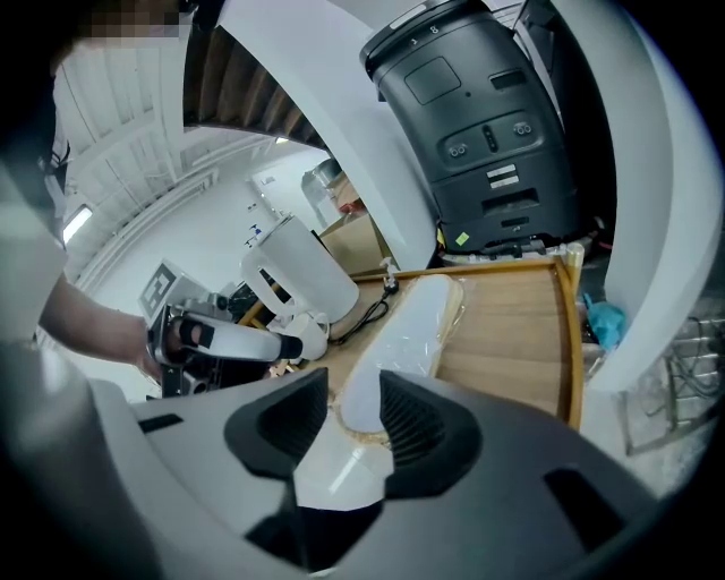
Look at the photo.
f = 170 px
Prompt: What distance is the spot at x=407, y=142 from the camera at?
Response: The camera is 78 cm from the spot at x=407, y=142.

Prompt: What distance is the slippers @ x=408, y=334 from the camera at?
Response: The camera is 22 cm from the slippers @ x=408, y=334.

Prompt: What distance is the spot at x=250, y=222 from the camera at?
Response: The camera is 273 cm from the spot at x=250, y=222.

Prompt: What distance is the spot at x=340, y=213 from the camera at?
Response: The camera is 131 cm from the spot at x=340, y=213.

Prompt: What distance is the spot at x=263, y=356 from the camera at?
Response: The camera is 12 cm from the spot at x=263, y=356.

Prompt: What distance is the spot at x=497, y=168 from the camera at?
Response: The camera is 39 cm from the spot at x=497, y=168.

